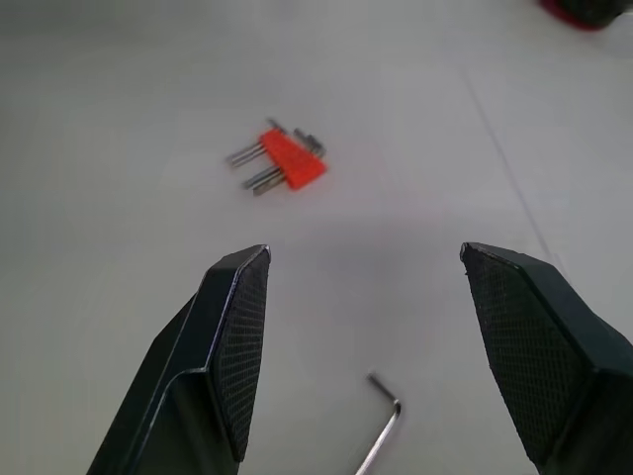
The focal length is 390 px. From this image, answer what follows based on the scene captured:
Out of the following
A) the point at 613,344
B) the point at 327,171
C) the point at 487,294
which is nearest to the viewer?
the point at 613,344

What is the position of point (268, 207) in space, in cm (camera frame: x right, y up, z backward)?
(-2.9, 2.0, -26.2)

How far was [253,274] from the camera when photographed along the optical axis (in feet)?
0.270

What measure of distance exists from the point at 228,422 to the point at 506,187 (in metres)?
0.327

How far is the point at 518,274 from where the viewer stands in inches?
2.89

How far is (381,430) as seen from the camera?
0.185m

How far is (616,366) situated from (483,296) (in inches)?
1.42

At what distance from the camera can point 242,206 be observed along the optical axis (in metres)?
0.258

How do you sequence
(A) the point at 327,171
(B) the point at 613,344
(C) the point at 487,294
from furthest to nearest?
(A) the point at 327,171 → (C) the point at 487,294 → (B) the point at 613,344

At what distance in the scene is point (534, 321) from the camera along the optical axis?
6.8 cm

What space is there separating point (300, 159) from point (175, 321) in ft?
0.748

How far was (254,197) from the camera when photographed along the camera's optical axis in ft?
0.864

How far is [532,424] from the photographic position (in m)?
0.069

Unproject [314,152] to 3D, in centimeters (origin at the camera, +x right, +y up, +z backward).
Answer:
(0.2, 6.5, -29.6)

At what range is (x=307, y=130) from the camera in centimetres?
30.7

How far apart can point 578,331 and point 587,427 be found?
0.047 feet

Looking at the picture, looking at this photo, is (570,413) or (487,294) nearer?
(570,413)

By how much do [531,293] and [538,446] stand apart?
2.7 centimetres

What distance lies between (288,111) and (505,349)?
270mm

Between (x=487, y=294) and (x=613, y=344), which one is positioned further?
(x=487, y=294)

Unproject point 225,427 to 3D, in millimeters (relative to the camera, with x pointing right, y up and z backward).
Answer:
(-15, -32, -65)

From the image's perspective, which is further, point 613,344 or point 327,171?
point 327,171

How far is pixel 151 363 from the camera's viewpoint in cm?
6.1
